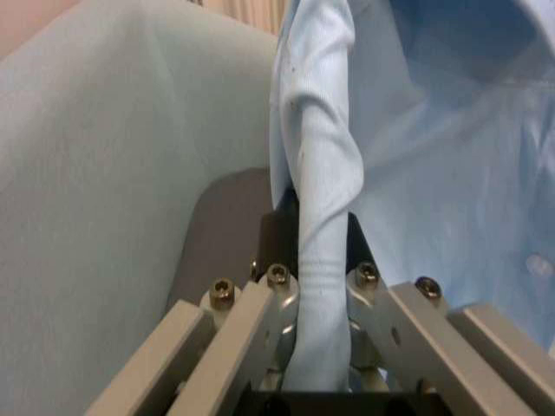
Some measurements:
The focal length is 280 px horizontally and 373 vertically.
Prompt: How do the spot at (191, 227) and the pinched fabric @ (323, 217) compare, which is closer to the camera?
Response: the pinched fabric @ (323, 217)

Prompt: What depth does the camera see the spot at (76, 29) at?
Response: 47.2 centimetres

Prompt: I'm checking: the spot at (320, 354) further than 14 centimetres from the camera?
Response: nope

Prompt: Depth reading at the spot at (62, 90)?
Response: 41.7 centimetres

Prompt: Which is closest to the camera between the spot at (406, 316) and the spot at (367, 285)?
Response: the spot at (406, 316)

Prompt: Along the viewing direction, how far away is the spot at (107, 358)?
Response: 47.2 centimetres

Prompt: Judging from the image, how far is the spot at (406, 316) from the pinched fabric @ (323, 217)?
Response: 3.8 centimetres

